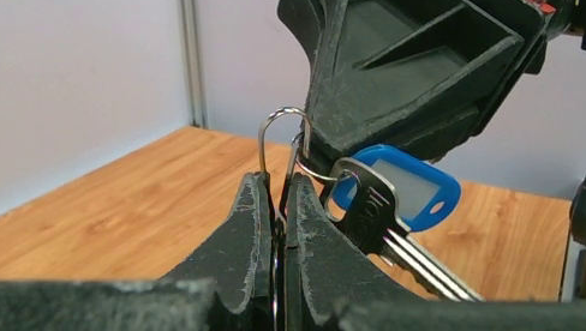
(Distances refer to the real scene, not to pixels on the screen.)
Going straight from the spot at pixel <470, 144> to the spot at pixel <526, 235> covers 22.5 cm.
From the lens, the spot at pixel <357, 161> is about 13.3 cm away.
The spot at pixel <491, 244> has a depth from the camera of 65.3 cm.
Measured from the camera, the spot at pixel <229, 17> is 98.9 cm away.
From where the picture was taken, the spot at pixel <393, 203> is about 13.3 cm away.
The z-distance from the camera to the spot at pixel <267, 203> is 12.0 cm.
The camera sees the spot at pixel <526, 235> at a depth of 66.6 cm.
